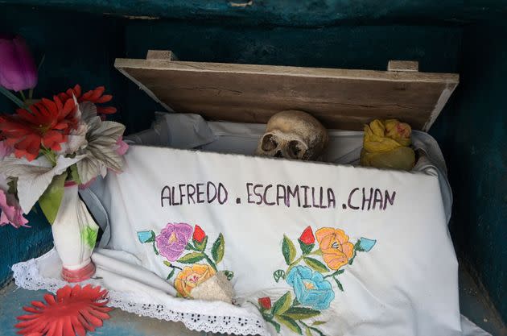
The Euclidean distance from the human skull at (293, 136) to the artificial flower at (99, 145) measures 0.38 m.
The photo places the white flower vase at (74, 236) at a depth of 1.09 m.
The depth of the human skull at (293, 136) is 1.18 m.
